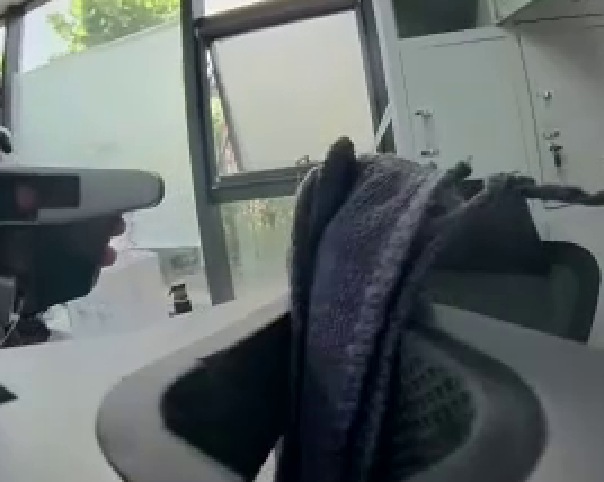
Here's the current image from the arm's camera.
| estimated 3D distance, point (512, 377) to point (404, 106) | 0.77 m |
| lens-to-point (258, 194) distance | 1.66 m |
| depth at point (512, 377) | 0.07 m |
